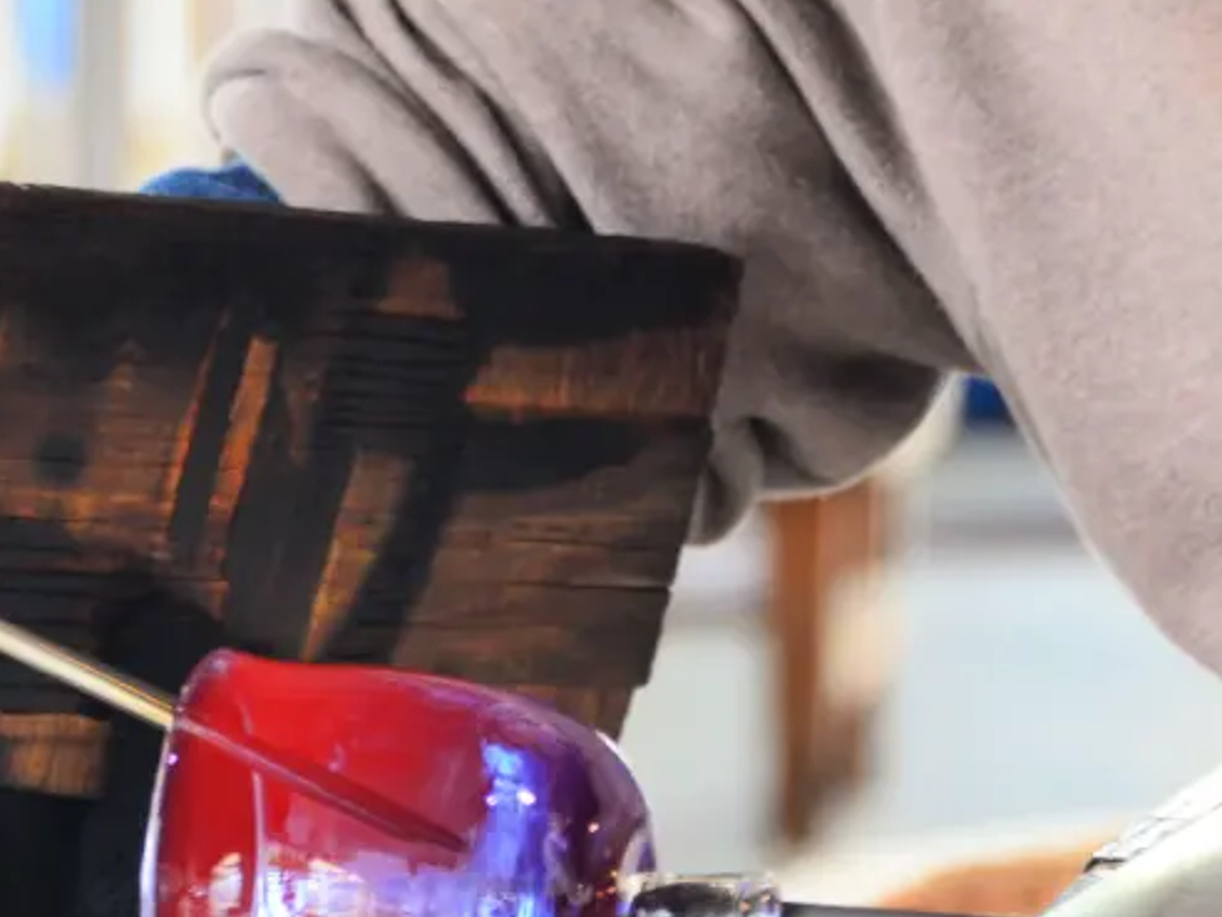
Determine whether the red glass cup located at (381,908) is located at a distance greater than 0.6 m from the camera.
Yes.
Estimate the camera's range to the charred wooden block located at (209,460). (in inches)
Its depth is about 38.5 in.
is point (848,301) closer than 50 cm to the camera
No.
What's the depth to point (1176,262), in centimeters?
About 96.7 cm from the camera.
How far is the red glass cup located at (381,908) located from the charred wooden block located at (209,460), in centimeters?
16.8 cm
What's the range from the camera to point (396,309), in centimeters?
It's roughly 97.6 cm from the lens.
